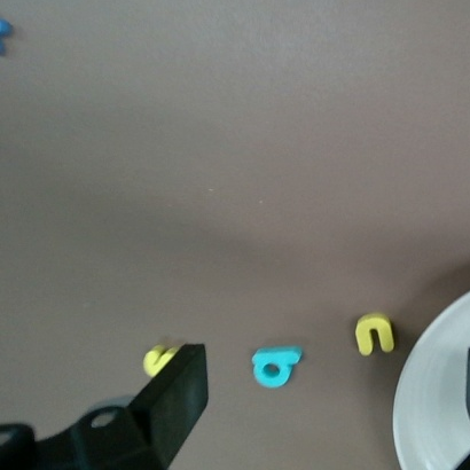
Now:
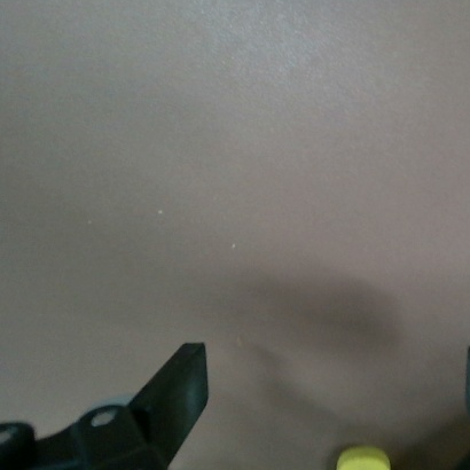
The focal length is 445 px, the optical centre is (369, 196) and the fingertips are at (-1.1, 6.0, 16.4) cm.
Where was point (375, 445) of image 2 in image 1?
[380, 311]
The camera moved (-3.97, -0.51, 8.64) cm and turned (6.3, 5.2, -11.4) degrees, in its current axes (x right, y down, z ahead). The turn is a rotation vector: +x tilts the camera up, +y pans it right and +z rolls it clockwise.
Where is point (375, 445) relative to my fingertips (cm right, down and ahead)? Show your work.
Match in image 1: (380, 311)
Lens distortion: small
Corrected for the turn = (380, 311) rotated by (-6.3, -5.2, 11.4) degrees = (311, 361)
Parallax in y = 361 - 445 = -84 px
Pixels from centre = 361 - 196 = 165 px
Depth = (focal length * move down - pixels from centre * move ahead) / parallax = (445 * (-0.51) - 165 * 8.64) / (-84) = (-226.95 - 1425.6) / (-84) = -1652.55 / (-84) = 19.7 cm
Right of the camera = (x - centre x) * depth / focal length = (375 - 369) * 19.7 / 445 = 0.3 cm
Down from the camera = (y - centre y) * depth / focal length = (445 - 196) * 19.7 / 445 = 11.0 cm
Offset = (right, down, depth) - fingertips = (0.3, 11.0, 19.7) - (-1.1, 6.0, 16.4) = (1.4, 5.0, 3.3) cm
If I closed now, would that point be between the fingertips? no
